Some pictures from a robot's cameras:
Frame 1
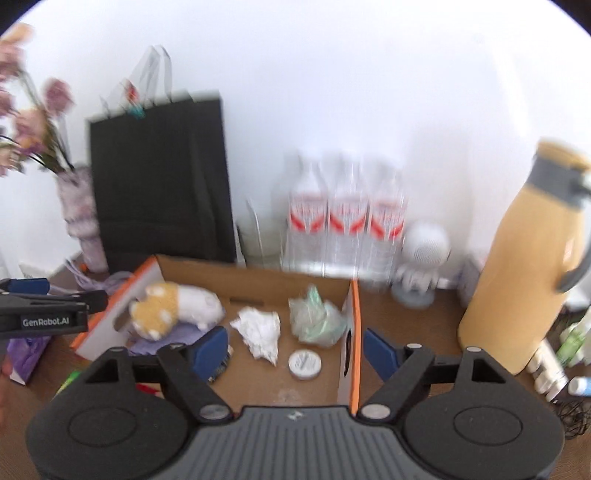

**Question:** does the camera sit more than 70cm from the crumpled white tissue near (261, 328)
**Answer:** no

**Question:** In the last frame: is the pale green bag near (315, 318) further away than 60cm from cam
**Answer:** no

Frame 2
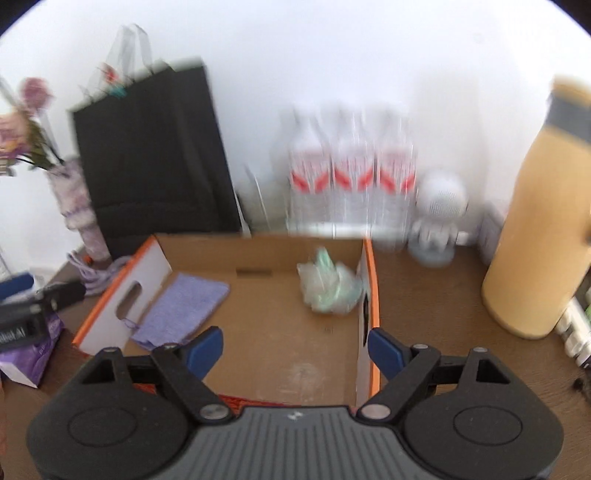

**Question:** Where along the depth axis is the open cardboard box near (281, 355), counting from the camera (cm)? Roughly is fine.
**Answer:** ~30cm

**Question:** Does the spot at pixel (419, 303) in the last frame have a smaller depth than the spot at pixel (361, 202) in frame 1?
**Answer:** yes

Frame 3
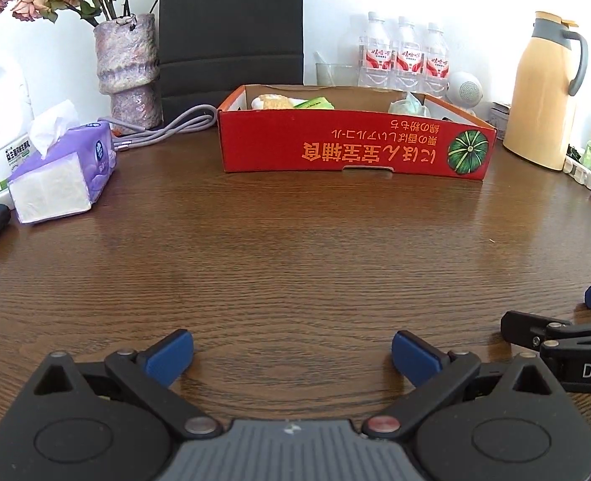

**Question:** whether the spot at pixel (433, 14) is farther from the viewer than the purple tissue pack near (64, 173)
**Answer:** yes

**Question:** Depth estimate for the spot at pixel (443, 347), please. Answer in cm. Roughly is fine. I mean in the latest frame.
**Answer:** ~15cm

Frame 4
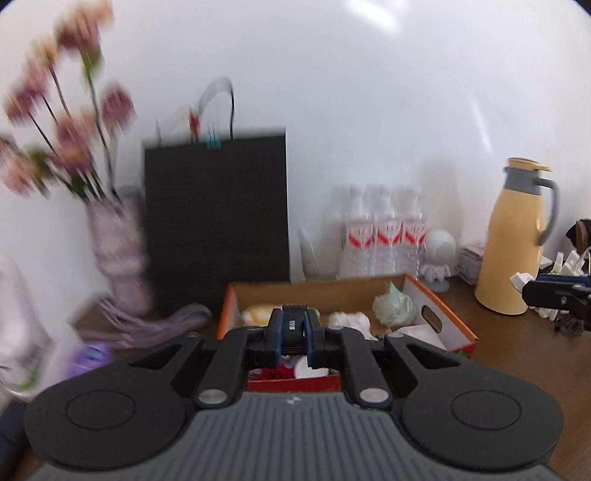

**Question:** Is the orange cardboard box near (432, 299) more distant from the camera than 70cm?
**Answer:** no

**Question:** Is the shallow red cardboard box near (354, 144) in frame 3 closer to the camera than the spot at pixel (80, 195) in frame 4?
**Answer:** yes

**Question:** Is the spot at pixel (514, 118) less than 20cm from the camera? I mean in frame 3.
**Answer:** no

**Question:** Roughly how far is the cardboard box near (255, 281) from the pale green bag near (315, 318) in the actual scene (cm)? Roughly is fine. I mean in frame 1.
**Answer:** ~12cm

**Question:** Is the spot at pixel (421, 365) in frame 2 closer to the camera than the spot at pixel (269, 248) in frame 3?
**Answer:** yes

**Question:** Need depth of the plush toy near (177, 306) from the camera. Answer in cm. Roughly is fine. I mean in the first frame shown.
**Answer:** ~36cm

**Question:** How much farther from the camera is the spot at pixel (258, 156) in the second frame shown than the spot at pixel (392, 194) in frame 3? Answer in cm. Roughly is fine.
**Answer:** 13cm

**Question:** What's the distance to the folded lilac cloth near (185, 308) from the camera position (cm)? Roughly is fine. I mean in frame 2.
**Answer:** ~35cm

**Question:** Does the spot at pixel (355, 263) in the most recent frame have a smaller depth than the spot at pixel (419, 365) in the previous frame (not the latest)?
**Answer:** no

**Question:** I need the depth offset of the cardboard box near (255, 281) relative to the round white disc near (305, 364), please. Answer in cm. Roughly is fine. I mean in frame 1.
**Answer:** ~8cm

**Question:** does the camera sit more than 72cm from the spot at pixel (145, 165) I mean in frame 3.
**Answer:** no

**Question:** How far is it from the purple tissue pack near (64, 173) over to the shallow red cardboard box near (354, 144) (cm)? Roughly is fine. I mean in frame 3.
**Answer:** ~30cm

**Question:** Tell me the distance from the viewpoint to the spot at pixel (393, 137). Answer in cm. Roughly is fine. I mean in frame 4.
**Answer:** ~52cm

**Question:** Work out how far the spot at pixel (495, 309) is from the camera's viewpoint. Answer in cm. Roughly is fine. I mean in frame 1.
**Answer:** ~29cm

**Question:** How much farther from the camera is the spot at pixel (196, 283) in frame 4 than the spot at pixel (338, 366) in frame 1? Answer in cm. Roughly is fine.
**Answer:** 14cm

